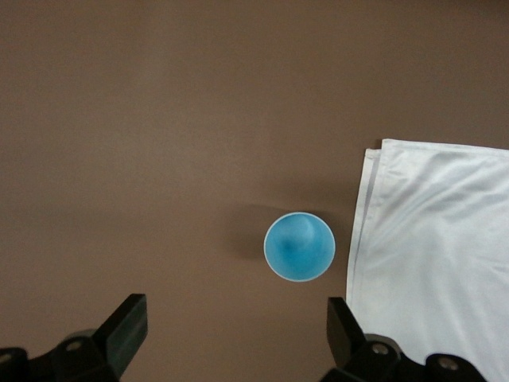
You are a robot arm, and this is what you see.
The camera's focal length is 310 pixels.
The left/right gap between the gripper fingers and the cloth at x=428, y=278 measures 0.24 metres to the right.
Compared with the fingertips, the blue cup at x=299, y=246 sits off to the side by 0.07 metres to the right.
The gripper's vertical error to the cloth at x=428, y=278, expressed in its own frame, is 0.07 metres down.
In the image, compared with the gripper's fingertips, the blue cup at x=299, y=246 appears higher.
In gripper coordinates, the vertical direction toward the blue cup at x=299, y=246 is down.
